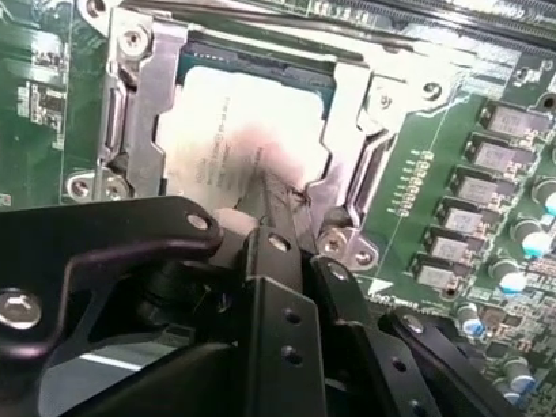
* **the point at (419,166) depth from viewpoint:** 16.6 cm
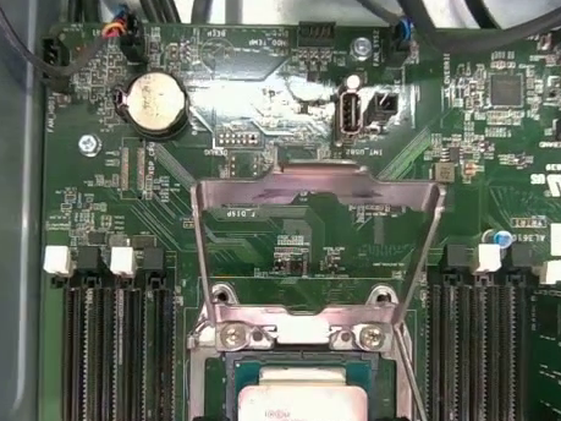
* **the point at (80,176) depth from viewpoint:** 16.9 cm
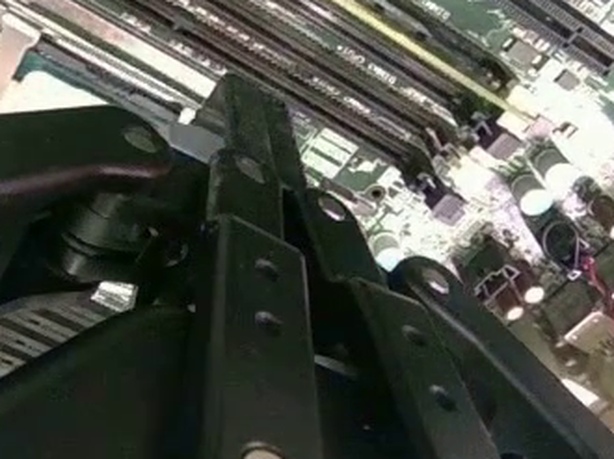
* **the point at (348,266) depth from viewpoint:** 11.4 cm
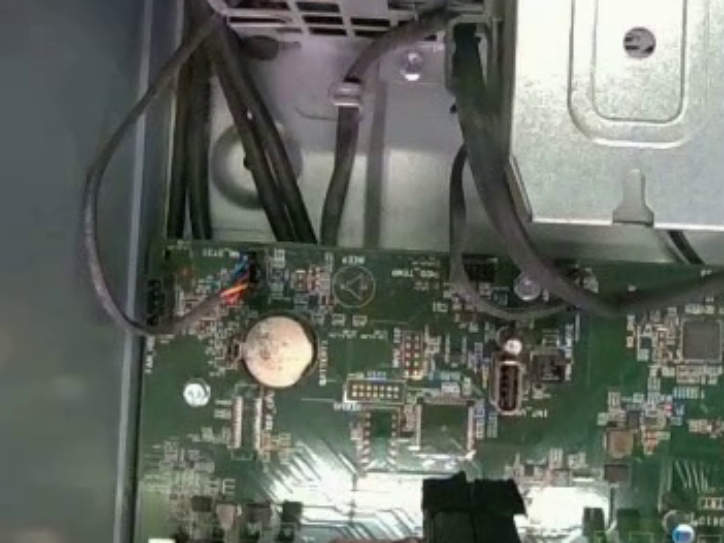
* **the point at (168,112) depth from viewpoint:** 25.7 cm
